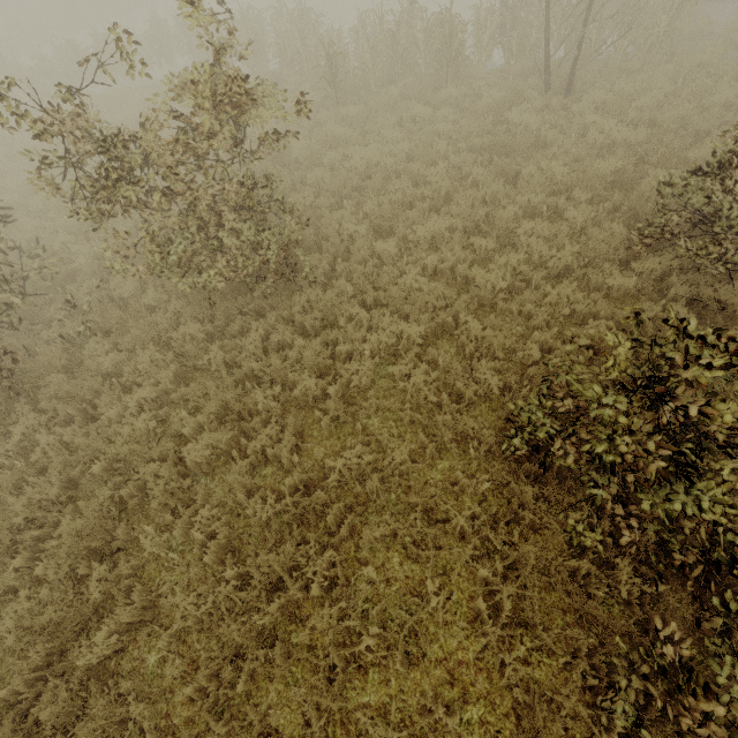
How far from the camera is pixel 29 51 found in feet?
83.7

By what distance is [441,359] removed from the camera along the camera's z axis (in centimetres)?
588

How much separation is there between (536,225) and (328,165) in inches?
222

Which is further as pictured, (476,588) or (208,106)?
(208,106)

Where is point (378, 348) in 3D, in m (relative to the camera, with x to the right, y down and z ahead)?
(0.16, -0.34, 6.13)

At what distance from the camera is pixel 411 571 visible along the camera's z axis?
434cm

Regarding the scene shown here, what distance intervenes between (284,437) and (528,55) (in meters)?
14.9

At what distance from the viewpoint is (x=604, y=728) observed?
3.31m

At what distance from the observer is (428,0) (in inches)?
792

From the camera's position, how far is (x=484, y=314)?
21.1 ft

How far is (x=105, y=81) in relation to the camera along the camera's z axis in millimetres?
18188

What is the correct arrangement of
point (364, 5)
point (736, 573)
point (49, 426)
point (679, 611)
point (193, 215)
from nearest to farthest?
point (736, 573), point (679, 611), point (193, 215), point (49, 426), point (364, 5)

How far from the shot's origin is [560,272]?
6590 millimetres

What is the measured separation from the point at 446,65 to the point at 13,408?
1381 cm

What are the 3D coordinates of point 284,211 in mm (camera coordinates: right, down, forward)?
(-1365, -2534, 5941)

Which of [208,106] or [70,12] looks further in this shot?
[70,12]

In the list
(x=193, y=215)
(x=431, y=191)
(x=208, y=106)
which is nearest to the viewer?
(x=208, y=106)

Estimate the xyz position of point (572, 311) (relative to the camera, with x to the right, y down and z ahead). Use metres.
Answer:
(3.41, -0.96, 6.19)

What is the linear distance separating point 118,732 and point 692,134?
14122mm

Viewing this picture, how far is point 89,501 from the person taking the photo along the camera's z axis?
5.03 meters

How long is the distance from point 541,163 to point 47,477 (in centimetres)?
1058

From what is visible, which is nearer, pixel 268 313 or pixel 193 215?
pixel 193 215

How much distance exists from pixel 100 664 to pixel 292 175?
10237 mm
